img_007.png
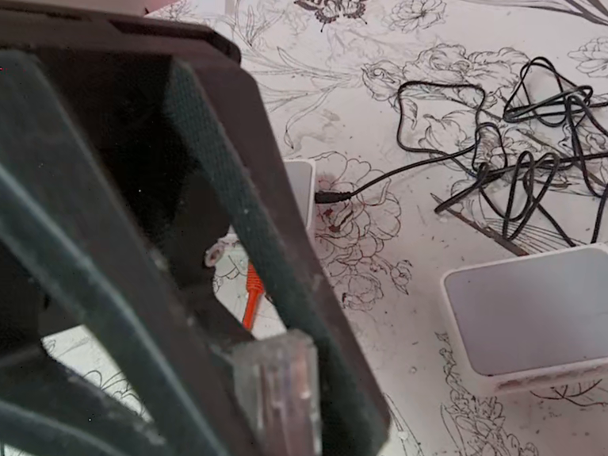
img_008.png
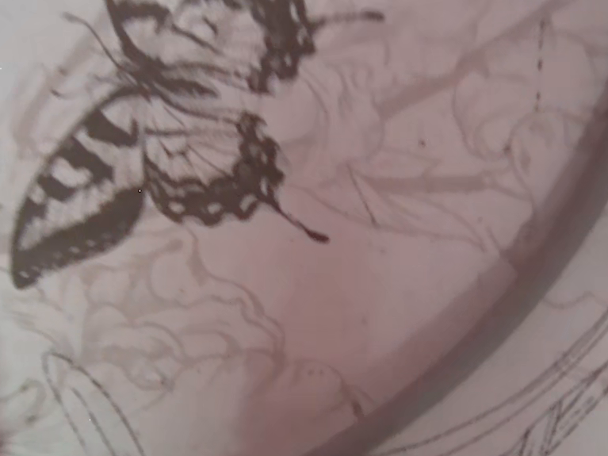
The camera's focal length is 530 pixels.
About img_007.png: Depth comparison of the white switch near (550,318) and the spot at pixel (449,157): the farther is the spot at pixel (449,157).
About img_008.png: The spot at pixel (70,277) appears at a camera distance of 111 millimetres.
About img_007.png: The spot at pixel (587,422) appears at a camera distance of 299 millimetres.
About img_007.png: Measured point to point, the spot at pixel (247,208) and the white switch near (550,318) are 265 millimetres apart.
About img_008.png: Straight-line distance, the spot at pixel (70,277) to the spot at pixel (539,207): 100 millimetres.
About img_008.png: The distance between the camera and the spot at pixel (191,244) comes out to 112 millimetres.
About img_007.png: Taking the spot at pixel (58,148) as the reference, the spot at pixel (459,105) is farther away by 376 millimetres.
